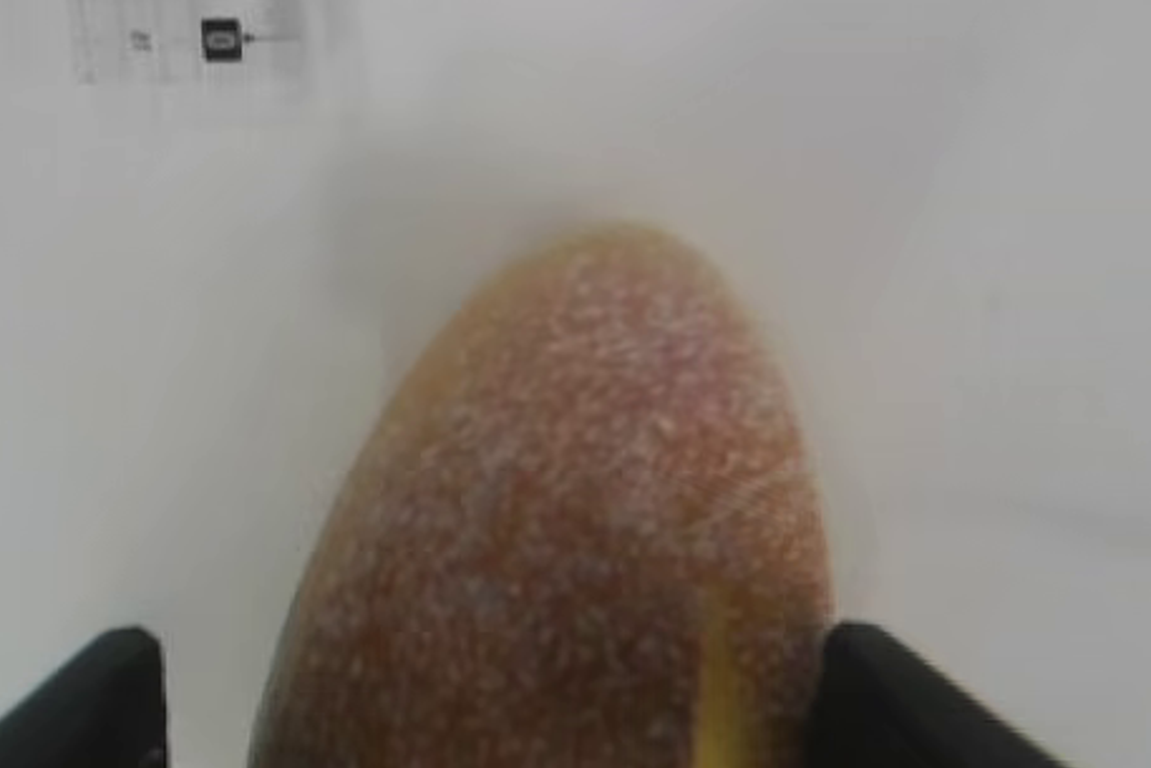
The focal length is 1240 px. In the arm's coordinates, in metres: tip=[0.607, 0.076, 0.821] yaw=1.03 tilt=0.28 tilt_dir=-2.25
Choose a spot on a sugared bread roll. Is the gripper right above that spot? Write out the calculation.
Sugared bread roll: at (540, 658)
Going straight down, the gripper lands at: (486, 715)
Offset right in the picture ~ 0.006 m
Offset up in the picture ~ 0.011 m
Picture right, in the arm's axes = (cos(yaw), sin(yaw)) = (cos(1.03), sin(1.03)) = (0.515, 0.857)
Picture up, in the arm's axes = (-sin(yaw), cos(yaw)) = (-0.857, 0.515)
Move = offset right * picture right + offset up * picture up = 0.006 * (0.515, 0.857) + 0.011 * (-0.857, 0.515) = (-0.006, 0.011) m
Goal = tip + move = (0.607, 0.076) + (-0.006, 0.011) = (0.601, 0.087) m
Distance to move = sqrt((-0.006)**2 + 0.011**2) = 0.013 m
Lined up (within 0.02 m)? 0.013 < 0.02, so yes
